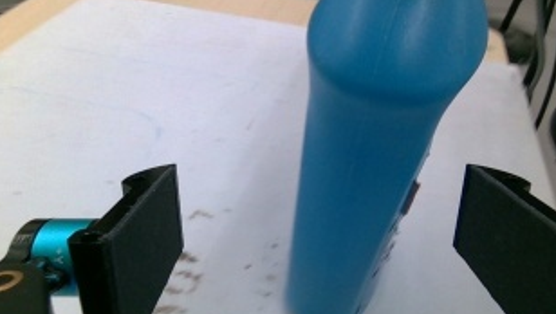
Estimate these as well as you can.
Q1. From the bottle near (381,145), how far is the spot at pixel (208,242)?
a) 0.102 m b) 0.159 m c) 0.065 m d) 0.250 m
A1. b

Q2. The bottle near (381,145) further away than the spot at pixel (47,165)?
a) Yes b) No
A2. b

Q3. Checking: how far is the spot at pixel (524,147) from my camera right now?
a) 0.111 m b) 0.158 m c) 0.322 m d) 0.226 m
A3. c

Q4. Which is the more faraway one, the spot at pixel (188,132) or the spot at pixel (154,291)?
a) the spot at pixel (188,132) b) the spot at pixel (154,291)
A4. a

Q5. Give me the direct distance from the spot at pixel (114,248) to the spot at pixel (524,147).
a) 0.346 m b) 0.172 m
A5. a

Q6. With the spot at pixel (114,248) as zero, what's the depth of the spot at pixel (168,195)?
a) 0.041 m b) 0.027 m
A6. b

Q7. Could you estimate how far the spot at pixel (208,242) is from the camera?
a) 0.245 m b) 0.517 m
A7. a

